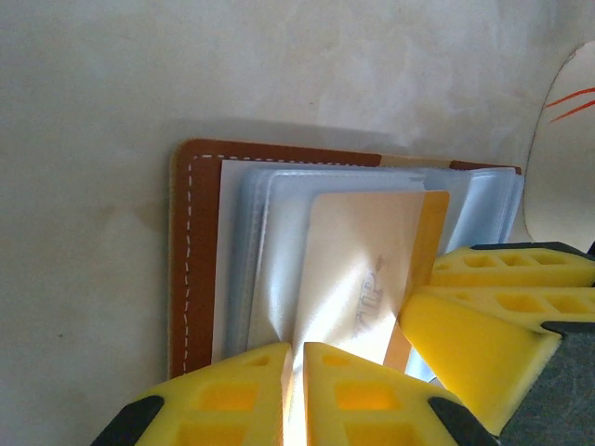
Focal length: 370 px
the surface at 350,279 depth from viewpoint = 10 cm
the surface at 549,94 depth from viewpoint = 18 cm
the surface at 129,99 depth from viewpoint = 7 cm
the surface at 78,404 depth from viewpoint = 7 cm
